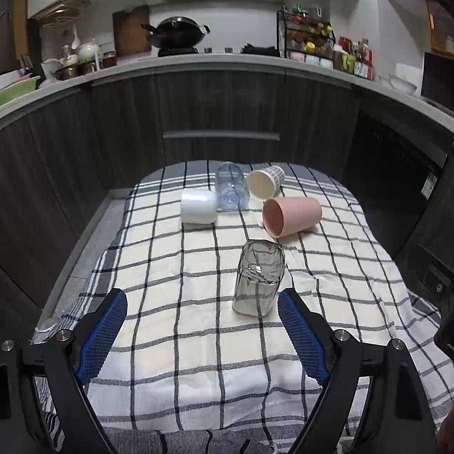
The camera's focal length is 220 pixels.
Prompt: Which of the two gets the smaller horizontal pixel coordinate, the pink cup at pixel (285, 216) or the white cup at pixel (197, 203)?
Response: the white cup

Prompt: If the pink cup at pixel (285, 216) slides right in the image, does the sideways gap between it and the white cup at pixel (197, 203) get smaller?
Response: no

